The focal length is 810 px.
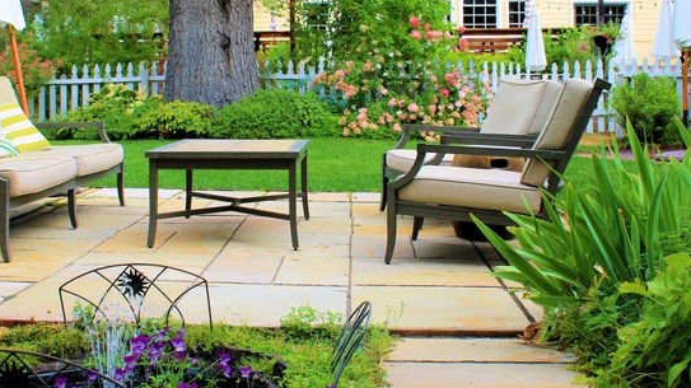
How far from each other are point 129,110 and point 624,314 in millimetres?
9384

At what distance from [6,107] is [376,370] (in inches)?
155

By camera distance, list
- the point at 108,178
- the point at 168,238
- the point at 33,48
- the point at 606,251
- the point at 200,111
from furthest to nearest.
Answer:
the point at 33,48, the point at 200,111, the point at 108,178, the point at 168,238, the point at 606,251

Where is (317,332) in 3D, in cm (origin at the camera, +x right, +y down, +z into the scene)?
(-10, 49, 288)

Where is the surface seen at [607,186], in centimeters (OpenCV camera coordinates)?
(88, -3, 277)

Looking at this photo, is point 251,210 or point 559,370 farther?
point 251,210

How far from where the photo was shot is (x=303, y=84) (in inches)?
463

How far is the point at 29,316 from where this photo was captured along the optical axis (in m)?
3.01

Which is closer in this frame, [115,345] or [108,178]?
[115,345]

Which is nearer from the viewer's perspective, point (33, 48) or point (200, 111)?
point (200, 111)

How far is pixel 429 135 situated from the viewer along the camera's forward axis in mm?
10560

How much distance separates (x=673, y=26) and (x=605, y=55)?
4759 mm

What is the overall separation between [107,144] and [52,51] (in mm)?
8124

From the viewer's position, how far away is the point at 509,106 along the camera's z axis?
506cm

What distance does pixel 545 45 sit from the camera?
1542cm

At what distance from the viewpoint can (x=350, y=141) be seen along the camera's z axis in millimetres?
10111

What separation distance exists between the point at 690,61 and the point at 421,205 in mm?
9225

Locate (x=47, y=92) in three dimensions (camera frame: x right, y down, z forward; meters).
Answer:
(-4.63, -1.58, 12.25)

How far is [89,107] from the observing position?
433 inches

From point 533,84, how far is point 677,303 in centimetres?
311

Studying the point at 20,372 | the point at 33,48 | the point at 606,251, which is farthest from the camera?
the point at 33,48

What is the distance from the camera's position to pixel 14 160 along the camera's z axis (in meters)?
4.66

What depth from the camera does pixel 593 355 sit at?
264 cm
